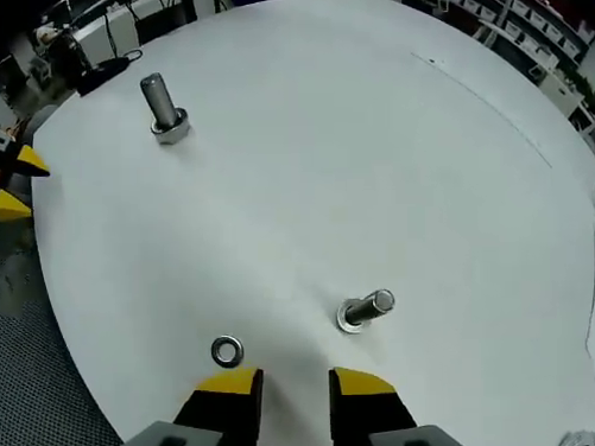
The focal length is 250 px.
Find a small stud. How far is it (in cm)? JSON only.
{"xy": [367, 311], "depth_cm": 10.3}
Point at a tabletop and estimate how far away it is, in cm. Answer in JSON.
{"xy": [366, 155], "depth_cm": 18.4}
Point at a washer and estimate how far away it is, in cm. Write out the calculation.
Location: (227, 352)
Opposite edges: (215, 339), (239, 363)
Apparent span = √((239 - 215)² + (363 - 339)²) = 34 px
Physical span ≈ 2.0 cm
Depth = focal length × physical span / apparent span = 250 × 2.0 / 34 = 14.7 cm
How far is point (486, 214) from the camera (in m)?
0.17
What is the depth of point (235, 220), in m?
0.17
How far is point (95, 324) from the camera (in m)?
0.14
